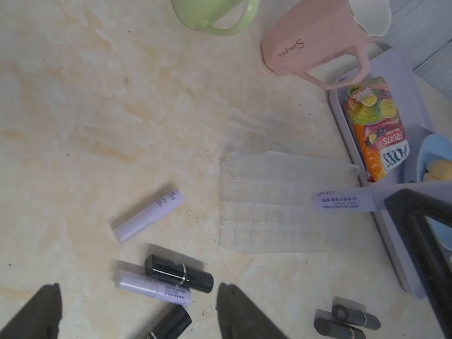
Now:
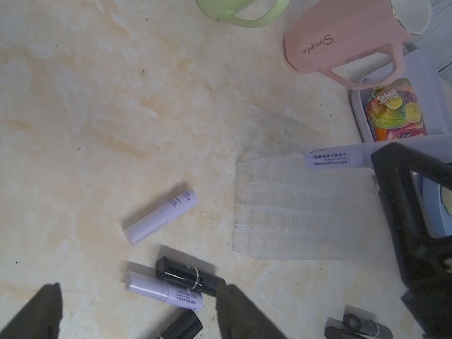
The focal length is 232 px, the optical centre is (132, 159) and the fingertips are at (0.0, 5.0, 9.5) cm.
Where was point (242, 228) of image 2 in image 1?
[227, 224]
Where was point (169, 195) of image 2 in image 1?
[155, 195]
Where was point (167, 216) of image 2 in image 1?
[154, 216]
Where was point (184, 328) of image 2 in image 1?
[174, 323]
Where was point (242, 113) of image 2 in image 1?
[224, 115]
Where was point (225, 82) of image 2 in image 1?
[206, 87]
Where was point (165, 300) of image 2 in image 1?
[154, 296]
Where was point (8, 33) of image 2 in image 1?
out of view
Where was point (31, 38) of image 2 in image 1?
[19, 53]
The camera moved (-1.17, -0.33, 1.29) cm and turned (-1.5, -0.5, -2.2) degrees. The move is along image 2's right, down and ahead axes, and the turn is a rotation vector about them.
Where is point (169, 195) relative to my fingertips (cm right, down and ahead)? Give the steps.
In image 1: (155, 195)
Lens distortion: small
With the camera's turn undone = (155, 195) rotated by (1.5, 0.5, 2.2) degrees = (156, 190)
Disparity in x = 156 − 169 = -13 px
Pixels from centre = 156 − 132 = 24 px
Depth = (focal length × move right − pixels from centre × move ahead) ÷ disparity = (232 × (-1.17) − 24 × 1.29) ÷ (-13) = (-271.44 − 30.96) ÷ (-13) = -302.4 ÷ (-13) = 23.3 cm
Right of the camera ≈ 3.7 cm
Down from the camera ≈ 3.3 cm
From the fingertips = (right, down, depth) − fingertips = (3.7, 3.3, 23.3) − (0.0, 5.0, 9.5) = (3.7, -1.7, 13.8) cm
Would closing now pinch that exact spot? no
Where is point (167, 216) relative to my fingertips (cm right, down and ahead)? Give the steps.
In image 1: (154, 216)
Lens distortion: small
With the camera's turn undone = (154, 216) rotated by (1.5, 0.5, 2.2) degrees = (154, 210)
Disparity in x = 154 − 167 = -13 px
Pixels from centre = 154 − 132 = 22 px
Depth = (focal length × move right − pixels from centre × move ahead) ÷ disparity = (232 × (-1.17) − 22 × 1.29) ÷ (-13) = (-271.44 − 28.38) ÷ (-13) = -299.82 ÷ (-13) = 23.1 cm
Right of the camera ≈ 3.5 cm
Down from the camera ≈ 5.3 cm
From the fingertips = (right, down, depth) − fingertips = (3.5, 5.3, 23.1) − (0.0, 5.0, 9.5) = (3.5, 0.3, 13.6) cm
Would closing now pinch that exact spot? no
